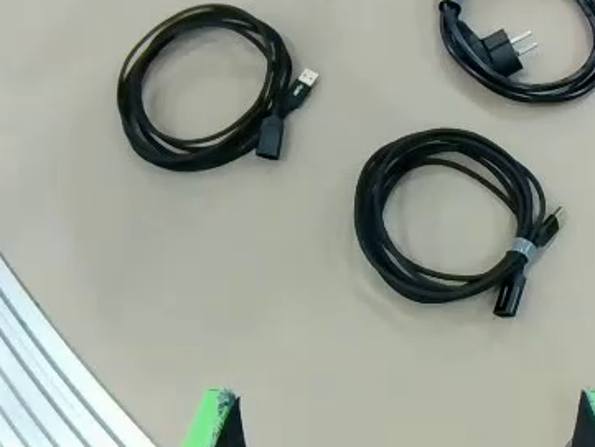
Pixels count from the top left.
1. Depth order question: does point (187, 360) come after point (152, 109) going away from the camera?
No.
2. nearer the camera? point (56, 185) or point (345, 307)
The closer one is point (345, 307).
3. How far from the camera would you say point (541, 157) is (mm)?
About 426 millimetres.
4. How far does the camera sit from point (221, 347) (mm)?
That's 422 millimetres.
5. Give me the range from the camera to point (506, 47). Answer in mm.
431 millimetres from the camera.
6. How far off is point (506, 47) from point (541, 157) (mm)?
It comes to 92 millimetres.
